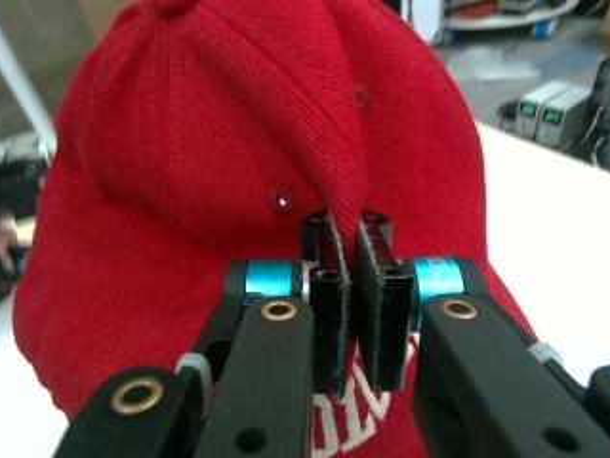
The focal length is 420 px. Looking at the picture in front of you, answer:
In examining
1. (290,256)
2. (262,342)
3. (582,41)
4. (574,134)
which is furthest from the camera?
(582,41)

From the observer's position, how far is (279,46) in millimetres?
105

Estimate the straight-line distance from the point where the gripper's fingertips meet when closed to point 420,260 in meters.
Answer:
0.030

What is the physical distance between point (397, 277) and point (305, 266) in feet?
0.068

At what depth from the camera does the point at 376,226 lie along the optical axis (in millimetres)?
104

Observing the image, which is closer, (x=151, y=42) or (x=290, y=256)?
(x=151, y=42)

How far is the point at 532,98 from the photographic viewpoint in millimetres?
1539

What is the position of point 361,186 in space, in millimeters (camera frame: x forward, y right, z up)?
(113, 15, 12)

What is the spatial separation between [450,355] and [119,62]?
11.3 centimetres

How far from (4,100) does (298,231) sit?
2.936 m

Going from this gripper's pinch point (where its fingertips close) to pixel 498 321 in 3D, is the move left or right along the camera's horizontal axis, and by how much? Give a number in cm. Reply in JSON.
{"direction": "right", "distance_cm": 2.4}

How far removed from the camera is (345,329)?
0.085 metres

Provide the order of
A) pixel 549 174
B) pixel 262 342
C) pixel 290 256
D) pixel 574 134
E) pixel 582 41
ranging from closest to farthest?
pixel 262 342 < pixel 290 256 < pixel 549 174 < pixel 574 134 < pixel 582 41

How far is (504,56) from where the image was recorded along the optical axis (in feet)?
7.549

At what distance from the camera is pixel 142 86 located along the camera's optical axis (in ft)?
0.381

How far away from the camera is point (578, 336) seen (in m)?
0.255

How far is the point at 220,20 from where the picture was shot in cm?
10.4

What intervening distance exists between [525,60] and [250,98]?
257.0cm

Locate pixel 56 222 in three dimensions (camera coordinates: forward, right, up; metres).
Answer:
(0.154, -0.094, 0.002)

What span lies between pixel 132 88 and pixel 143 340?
0.244 ft

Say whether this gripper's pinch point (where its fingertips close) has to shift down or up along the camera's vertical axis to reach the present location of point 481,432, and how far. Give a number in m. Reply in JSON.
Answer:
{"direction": "down", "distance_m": 0.019}

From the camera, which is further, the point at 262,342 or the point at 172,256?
the point at 172,256

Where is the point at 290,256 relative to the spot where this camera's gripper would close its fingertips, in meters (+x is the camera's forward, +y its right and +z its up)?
(0.024, -0.012, -0.003)

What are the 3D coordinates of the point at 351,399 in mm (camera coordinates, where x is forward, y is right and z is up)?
(109, 12, -45)

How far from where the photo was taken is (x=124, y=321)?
0.129 metres

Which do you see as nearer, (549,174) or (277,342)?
(277,342)

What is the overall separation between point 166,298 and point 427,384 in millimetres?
88
